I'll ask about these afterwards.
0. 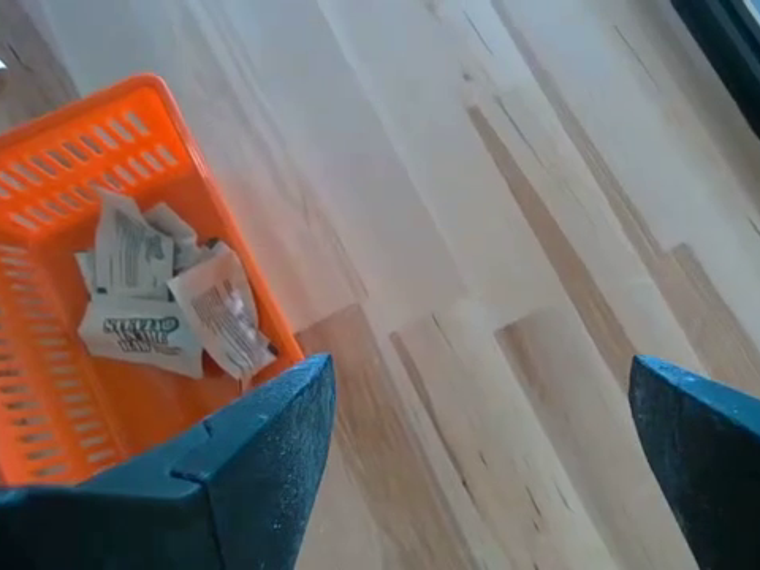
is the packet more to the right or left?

left

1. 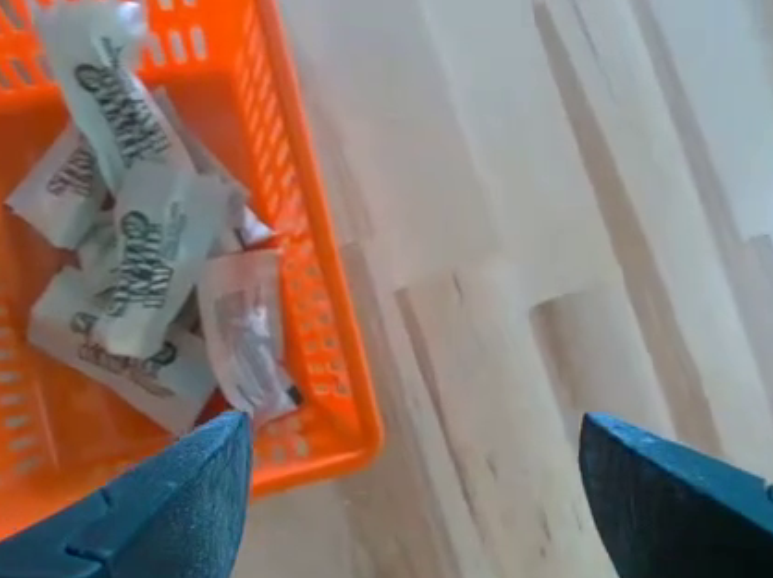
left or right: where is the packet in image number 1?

left

